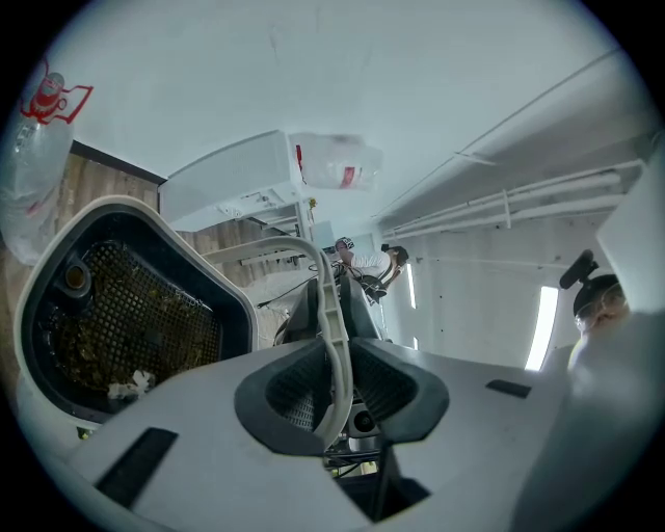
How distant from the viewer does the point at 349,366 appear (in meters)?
0.095

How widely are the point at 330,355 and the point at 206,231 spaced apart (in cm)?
137.1

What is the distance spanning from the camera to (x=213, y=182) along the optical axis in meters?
0.582

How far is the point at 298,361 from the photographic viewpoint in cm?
7.7

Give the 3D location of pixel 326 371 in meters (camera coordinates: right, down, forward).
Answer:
(-0.006, 0.074, 0.097)

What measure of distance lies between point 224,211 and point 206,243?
50.6cm

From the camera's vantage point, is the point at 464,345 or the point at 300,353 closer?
the point at 300,353

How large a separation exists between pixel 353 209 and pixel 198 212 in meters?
2.156

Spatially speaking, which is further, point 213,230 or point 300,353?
point 213,230

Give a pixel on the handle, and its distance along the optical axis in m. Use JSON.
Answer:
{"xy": [330, 311], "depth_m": 0.108}

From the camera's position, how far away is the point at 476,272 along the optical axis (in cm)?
230.6

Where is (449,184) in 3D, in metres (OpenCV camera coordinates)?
(1.536, -1.098, 1.712)

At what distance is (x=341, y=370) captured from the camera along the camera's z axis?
0.308 feet

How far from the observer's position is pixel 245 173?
588 millimetres

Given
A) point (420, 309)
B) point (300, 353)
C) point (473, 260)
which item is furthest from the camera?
point (420, 309)

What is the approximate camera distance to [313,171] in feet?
2.366

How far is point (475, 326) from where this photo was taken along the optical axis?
7.854 feet

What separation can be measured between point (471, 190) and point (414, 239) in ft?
7.240
